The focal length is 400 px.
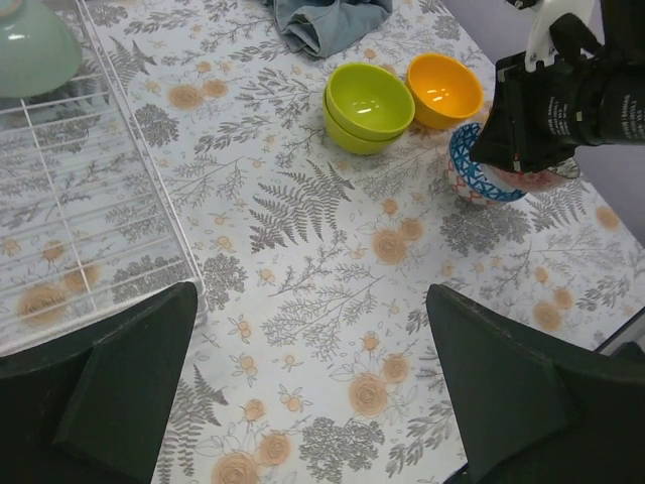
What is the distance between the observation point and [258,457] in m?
0.36

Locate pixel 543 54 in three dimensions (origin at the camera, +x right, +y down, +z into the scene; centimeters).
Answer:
(18.4, -15.3, 31.3)

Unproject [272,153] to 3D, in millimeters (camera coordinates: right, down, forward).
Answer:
(-52, -113, 489)

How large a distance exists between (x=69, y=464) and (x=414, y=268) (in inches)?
16.95

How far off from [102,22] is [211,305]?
1.323 ft

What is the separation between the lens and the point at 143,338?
0.11m

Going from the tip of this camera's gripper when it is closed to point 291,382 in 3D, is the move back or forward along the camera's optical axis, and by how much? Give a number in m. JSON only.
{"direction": "forward", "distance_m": 0.241}

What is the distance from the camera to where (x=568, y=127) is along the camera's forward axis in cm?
29.7

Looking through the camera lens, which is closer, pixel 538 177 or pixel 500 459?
pixel 500 459

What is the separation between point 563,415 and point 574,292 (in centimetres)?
54.0

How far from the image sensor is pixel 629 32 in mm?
234

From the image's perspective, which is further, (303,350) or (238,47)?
(238,47)

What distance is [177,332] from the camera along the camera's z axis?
0.13 meters

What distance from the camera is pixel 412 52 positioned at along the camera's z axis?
2.051 feet

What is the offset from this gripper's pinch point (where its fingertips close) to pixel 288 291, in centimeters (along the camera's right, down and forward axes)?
(-2.6, 3.2, 27.6)

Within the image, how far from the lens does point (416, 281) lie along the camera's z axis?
466 millimetres

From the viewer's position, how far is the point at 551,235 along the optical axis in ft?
1.79

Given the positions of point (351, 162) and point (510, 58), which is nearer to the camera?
point (510, 58)

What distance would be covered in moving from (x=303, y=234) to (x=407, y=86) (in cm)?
24.5

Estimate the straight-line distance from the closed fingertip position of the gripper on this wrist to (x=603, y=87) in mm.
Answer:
267

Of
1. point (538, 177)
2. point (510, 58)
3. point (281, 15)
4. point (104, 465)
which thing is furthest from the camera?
point (281, 15)

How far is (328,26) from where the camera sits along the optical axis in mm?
541

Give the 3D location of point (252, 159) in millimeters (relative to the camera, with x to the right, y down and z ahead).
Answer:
(-75, -104, 478)

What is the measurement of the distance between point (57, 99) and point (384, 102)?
391mm

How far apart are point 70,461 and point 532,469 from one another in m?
0.09

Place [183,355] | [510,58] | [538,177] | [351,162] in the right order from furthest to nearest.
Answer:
[351,162], [538,177], [510,58], [183,355]

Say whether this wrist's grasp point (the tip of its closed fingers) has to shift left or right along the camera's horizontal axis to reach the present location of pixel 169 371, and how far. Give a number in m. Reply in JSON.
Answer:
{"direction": "left", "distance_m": 0.045}
